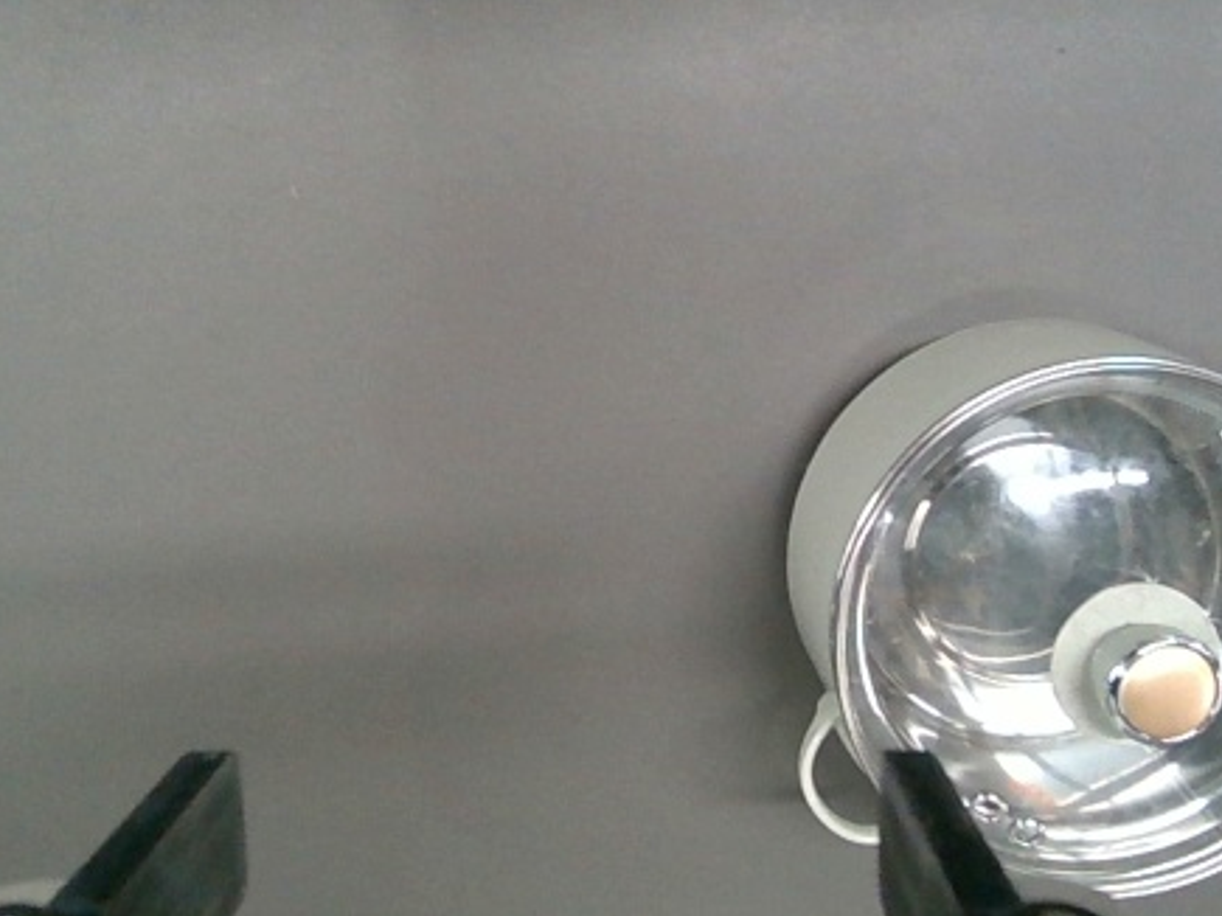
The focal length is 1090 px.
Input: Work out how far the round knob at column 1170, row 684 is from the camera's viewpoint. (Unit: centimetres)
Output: Roughly 41.9 cm.
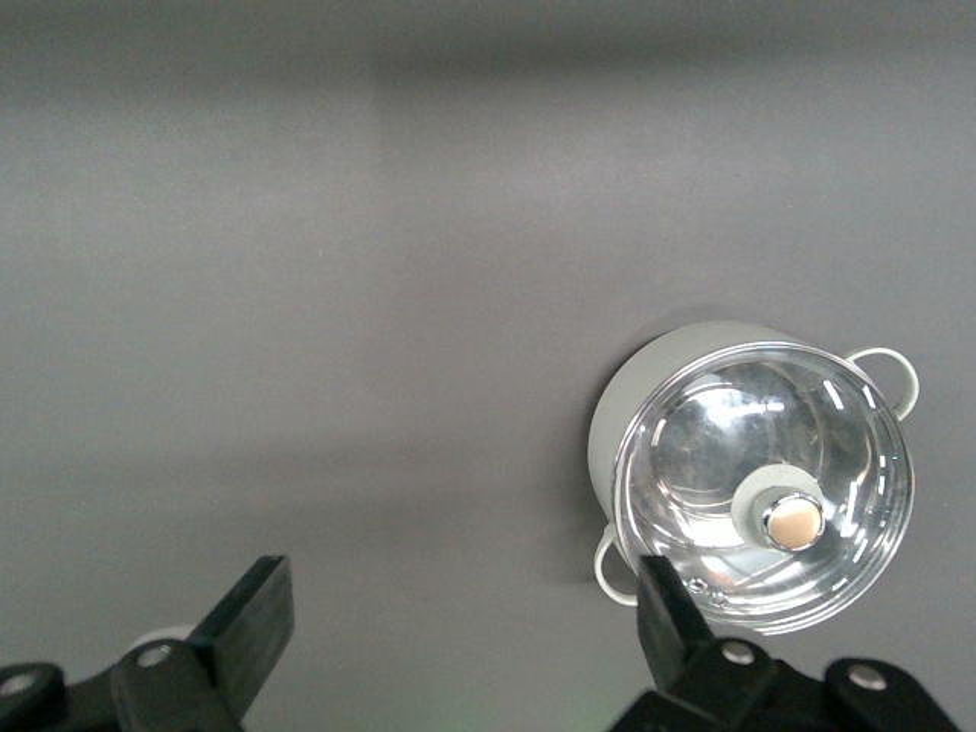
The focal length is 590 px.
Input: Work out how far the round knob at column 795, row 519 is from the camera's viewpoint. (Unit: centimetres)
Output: Roughly 41.9 cm.
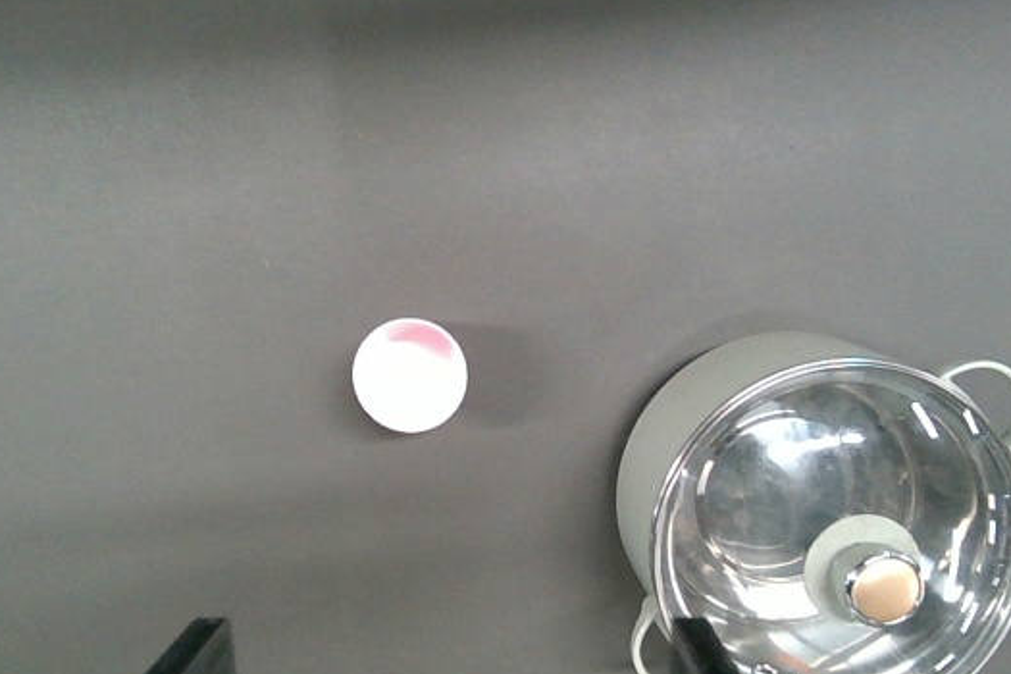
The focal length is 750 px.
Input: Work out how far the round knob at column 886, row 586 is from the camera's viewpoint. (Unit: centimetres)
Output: Roughly 41.6 cm.
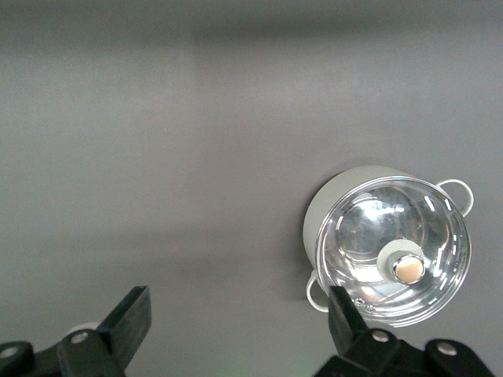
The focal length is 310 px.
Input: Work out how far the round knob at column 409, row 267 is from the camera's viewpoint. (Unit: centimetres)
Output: Roughly 41.9 cm.
